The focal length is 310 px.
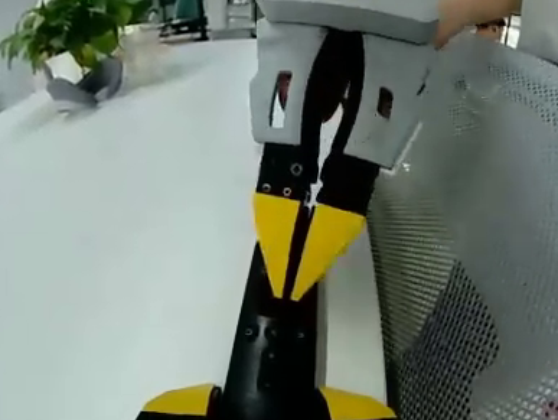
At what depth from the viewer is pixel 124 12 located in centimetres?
47.6

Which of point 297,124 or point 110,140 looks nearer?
point 297,124

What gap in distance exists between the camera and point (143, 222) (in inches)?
8.48

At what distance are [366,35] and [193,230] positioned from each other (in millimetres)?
165

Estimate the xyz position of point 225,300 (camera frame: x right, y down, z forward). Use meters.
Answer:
(-0.030, 0.050, 0.163)

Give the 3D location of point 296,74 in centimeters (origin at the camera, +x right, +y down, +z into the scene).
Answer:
(0.8, -6.0, 12.6)

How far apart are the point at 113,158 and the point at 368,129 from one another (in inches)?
11.54

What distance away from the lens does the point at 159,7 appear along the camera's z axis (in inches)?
174.01

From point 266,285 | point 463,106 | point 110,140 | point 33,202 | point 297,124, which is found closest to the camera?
point 297,124

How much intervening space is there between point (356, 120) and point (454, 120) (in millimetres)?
127

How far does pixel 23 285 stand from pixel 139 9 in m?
0.62

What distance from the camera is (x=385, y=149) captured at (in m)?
0.12

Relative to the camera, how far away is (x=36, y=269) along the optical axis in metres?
0.17

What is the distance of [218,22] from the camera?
167.40 inches

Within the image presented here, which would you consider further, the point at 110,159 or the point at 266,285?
the point at 110,159

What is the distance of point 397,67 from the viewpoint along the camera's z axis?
11.4 centimetres

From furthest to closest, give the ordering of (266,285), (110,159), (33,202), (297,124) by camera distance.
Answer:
(110,159) → (33,202) → (266,285) → (297,124)

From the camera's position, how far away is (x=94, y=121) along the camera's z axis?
0.42m

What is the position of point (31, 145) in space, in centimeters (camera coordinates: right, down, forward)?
(-41.3, -12.0, 37.8)

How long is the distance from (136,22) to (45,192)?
1.568 ft

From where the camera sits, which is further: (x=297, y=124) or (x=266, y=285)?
(x=266, y=285)

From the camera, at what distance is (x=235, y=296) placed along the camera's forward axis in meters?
0.17

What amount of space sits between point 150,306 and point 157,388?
0.168 ft
